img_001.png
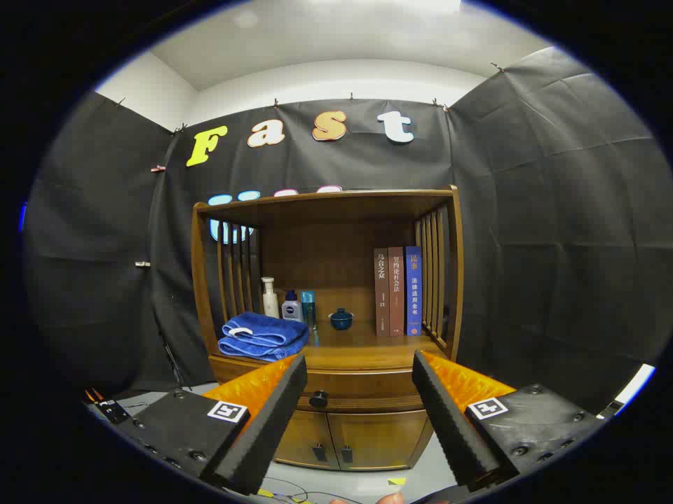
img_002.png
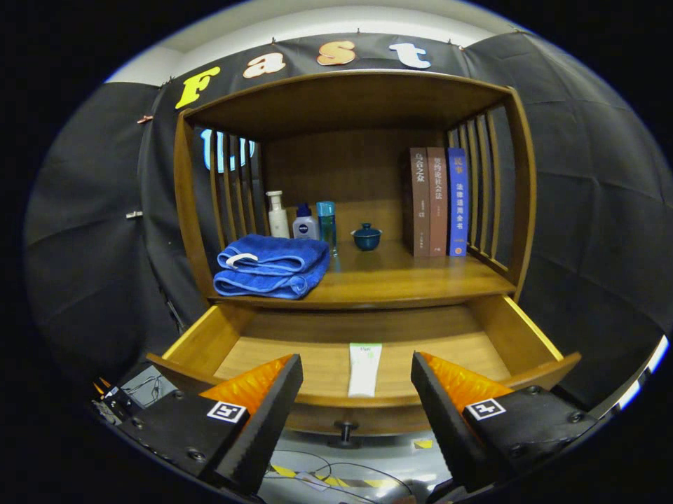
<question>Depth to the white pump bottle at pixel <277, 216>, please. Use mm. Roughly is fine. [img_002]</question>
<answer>526mm, roughly.</answer>
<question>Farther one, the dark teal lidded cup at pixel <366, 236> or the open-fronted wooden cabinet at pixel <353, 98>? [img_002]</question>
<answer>I think the dark teal lidded cup.</answer>
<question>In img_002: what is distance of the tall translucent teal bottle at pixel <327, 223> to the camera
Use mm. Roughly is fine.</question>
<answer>Roughly 514mm.</answer>
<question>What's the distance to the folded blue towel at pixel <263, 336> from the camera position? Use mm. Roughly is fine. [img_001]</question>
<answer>472mm or so.</answer>
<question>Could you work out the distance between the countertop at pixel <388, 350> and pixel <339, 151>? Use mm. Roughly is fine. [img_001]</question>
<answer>That's roughly 1137mm.</answer>
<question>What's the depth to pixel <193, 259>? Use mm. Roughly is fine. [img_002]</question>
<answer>Pixel <193, 259> sits about 341mm away.</answer>
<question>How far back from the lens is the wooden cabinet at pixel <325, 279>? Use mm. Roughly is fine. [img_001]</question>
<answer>I'd estimate 762mm.</answer>
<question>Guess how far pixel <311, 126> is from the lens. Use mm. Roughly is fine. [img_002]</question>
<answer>The camera is 496mm from pixel <311, 126>.</answer>
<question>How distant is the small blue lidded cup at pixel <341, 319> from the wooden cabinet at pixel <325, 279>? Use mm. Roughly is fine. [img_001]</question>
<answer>They're about 179mm apart.</answer>
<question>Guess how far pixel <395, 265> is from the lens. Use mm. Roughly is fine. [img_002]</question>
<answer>Depth: 448mm.</answer>
